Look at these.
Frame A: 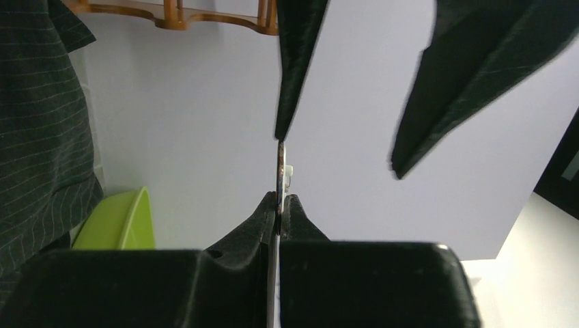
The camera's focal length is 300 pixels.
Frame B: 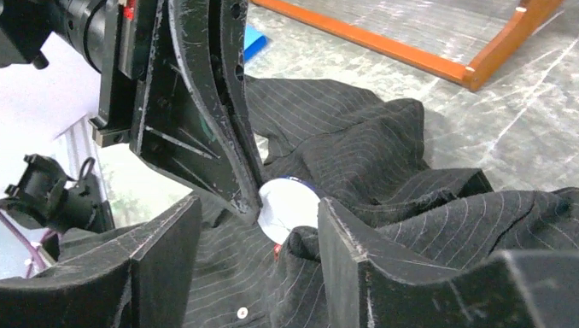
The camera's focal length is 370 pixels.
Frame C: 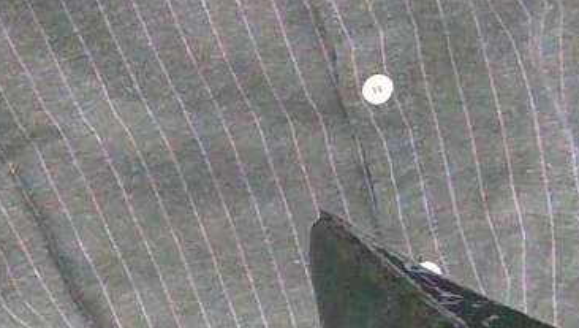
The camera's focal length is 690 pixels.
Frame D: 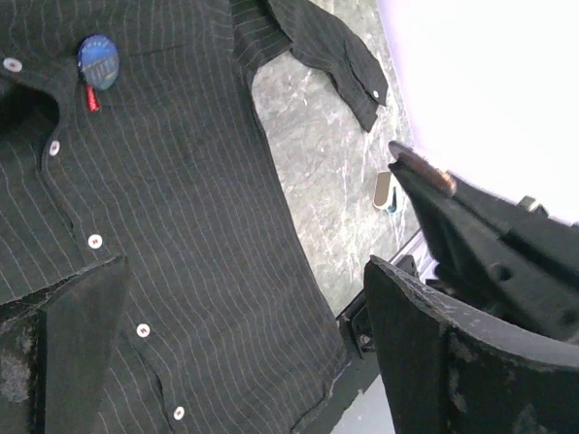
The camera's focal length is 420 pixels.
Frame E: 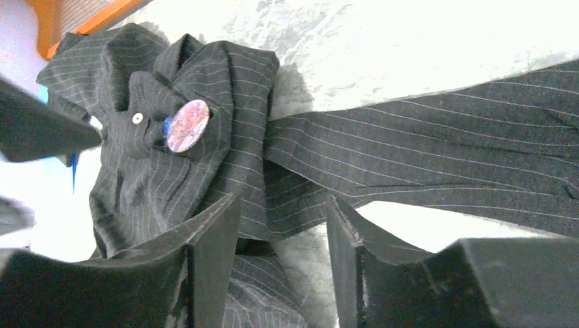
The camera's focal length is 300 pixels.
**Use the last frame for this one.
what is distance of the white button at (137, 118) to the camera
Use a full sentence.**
The estimated depth of the white button at (137, 118) from the camera is 30.2cm.

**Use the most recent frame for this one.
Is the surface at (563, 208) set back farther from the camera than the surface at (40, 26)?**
No

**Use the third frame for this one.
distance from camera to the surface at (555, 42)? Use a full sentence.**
The distance from the camera to the surface at (555, 42) is 29.3cm.

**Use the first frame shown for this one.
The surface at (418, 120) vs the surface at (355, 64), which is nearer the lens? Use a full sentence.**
Of the surface at (418, 120) and the surface at (355, 64), nearest the camera position is the surface at (418, 120).

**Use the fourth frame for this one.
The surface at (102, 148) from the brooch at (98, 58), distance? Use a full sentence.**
Measured point to point, the surface at (102, 148) and the brooch at (98, 58) are 7.3cm apart.

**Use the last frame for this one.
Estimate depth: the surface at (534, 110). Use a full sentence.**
The distance between the lens and the surface at (534, 110) is 17.0cm.

